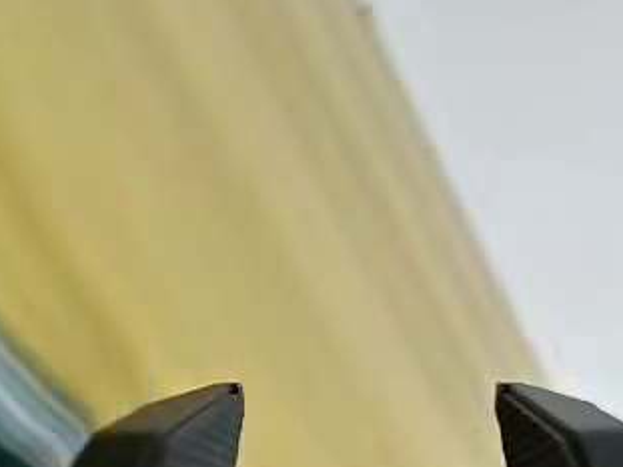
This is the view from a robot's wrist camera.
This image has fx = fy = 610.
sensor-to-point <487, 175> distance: 55.2cm
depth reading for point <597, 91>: 49.8cm
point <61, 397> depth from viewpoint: 16.2cm
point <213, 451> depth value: 8.5cm
